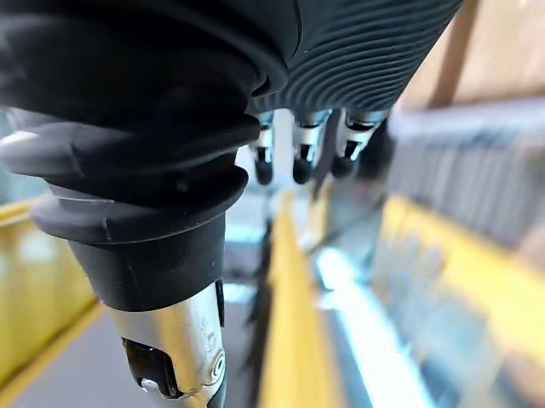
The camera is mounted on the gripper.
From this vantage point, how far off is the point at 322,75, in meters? Its depth is about 0.088 m.
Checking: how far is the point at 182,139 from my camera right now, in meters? Its depth is about 0.051 m.
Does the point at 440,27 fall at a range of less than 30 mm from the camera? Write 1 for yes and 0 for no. 0
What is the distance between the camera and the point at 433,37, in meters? Roughly 0.076 m from the viewpoint.
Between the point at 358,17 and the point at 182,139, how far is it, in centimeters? About 5.6 cm.
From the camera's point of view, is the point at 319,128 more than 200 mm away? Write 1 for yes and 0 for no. 0
